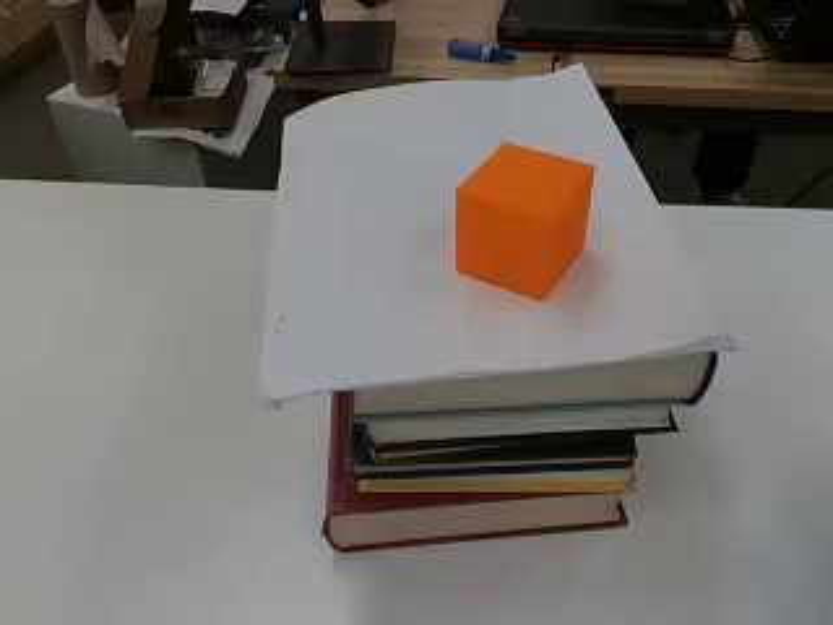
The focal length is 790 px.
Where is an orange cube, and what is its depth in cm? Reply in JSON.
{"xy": [524, 220], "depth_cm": 36.0}
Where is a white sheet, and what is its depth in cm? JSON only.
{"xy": [391, 246], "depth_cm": 42.9}
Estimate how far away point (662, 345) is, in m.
0.358
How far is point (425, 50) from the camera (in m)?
1.260
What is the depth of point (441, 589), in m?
0.455
